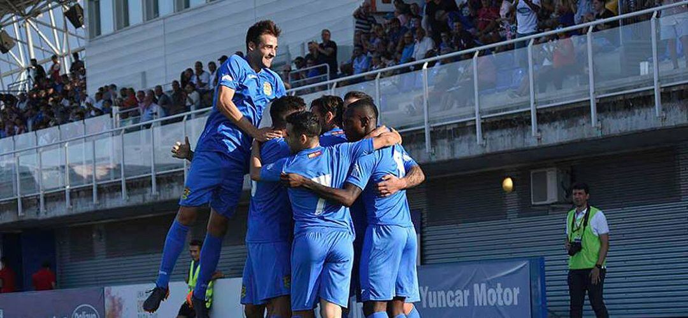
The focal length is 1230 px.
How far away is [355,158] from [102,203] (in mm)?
17994

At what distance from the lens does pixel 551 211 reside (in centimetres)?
2073

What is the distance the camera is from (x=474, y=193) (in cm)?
2205

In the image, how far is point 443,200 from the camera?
22.6 metres

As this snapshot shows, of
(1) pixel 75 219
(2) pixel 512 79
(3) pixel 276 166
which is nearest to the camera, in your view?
(3) pixel 276 166

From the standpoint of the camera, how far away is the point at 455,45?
20.3 metres

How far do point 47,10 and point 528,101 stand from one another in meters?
31.0

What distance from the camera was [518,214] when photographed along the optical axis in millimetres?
21234

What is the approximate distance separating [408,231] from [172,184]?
1575 cm

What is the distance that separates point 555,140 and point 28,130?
59.1ft

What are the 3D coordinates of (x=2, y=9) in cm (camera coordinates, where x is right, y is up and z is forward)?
(-1278, 560, 4603)

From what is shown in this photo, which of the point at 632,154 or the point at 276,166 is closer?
the point at 276,166

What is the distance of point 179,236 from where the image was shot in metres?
9.88

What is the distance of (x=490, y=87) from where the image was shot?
62.0 ft

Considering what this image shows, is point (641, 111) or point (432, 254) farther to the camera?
point (432, 254)

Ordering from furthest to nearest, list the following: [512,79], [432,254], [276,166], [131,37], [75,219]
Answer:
[131,37]
[75,219]
[432,254]
[512,79]
[276,166]

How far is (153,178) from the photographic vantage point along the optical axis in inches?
974

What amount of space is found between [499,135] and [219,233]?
32.4 ft

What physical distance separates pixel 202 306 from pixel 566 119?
9545 mm

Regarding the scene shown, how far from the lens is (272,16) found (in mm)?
30188

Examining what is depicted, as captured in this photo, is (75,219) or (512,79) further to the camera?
(75,219)

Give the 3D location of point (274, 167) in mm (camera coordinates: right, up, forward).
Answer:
(-506, -62, 8914)

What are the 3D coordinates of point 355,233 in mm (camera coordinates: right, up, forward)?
(86, -570, 9445)
